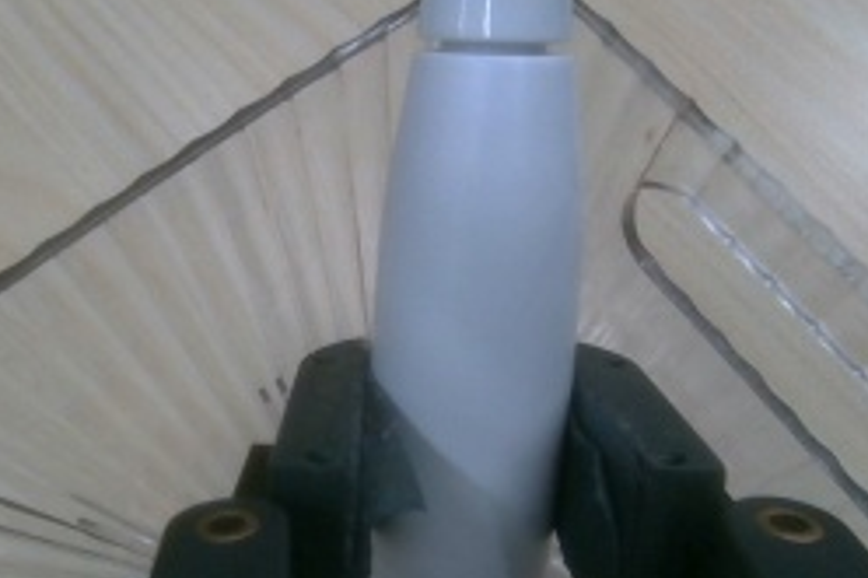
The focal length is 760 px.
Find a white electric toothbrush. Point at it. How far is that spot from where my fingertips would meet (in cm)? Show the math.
Where the fingertips would meet: pixel (450, 394), depth ≈ 11.2 cm
White electric toothbrush: pixel (477, 271), depth ≈ 8.2 cm
Ahead = object depth - fingertip depth = 8.2 - 11.2 = -3.0 cm
Right of the fingertips ≈ 0.0 cm
Down from the fingertips ≈ -1.5 cm
Total distance = √(ahead² + right² + down²) = √((-3.0)² + 0.0² + (-1.5)²) = 3.4 cm
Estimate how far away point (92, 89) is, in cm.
21.9
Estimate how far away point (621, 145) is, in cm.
21.4
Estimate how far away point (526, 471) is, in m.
0.09
